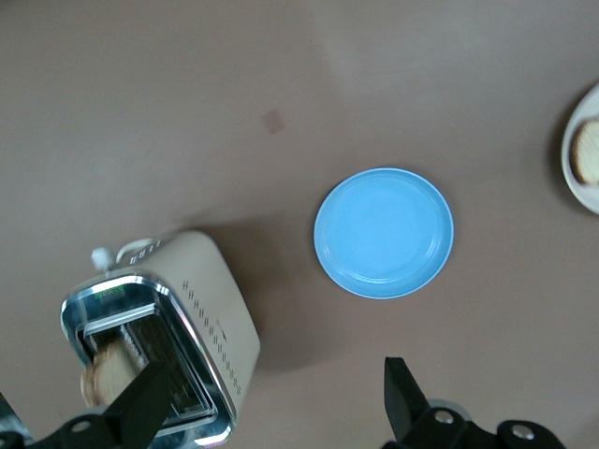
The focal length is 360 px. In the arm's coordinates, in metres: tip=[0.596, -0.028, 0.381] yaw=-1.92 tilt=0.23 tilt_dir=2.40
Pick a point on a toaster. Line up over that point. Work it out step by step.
Toaster: pixel (167, 298)
Spot straight below the gripper: (318, 191)
Error right in the image ~ -0.160 m
Error up in the image ~ -0.083 m
Image right, in the arm's axes = (cos(yaw), sin(yaw)) = (cos(-1.92), sin(-1.92)) = (-0.342, -0.940)
Image up, in the arm's axes = (-sin(yaw), cos(yaw)) = (0.940, -0.342)
Move = error right * image right + error up * image up = -0.160 * (-0.342, -0.940) + (-0.083) * (0.940, -0.342) = (-0.023, 0.179) m
Goal = tip + move = (0.596, -0.028) + (-0.023, 0.179) = (0.573, 0.151) m
Length of the move = sqrt((-0.023)**2 + 0.179**2) = 0.180 m
Already lined up (within 0.02 m)? 0.180 >= 0.02, so no
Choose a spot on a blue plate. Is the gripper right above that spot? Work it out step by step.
Blue plate: pixel (384, 228)
Spot straight below the gripper: (318, 191)
Error right in the image ~ 0.097 m
Error up in the image ~ -0.053 m
Image right, in the arm's axes = (cos(yaw), sin(yaw)) = (cos(-1.92), sin(-1.92)) = (-0.342, -0.940)
Image up, in the arm's axes = (-sin(yaw), cos(yaw)) = (0.940, -0.342)
Move = error right * image right + error up * image up = 0.097 * (-0.342, -0.940) + (-0.053) * (0.940, -0.342) = (-0.083, -0.073) m
Goal = tip + move = (0.596, -0.028) + (-0.083, -0.073) = (0.513, -0.101) m
Length of the move = sqrt((-0.083)**2 + (-0.073)**2) = 0.111 m
Lined up (within 0.02 m)? 0.111 >= 0.02, so no
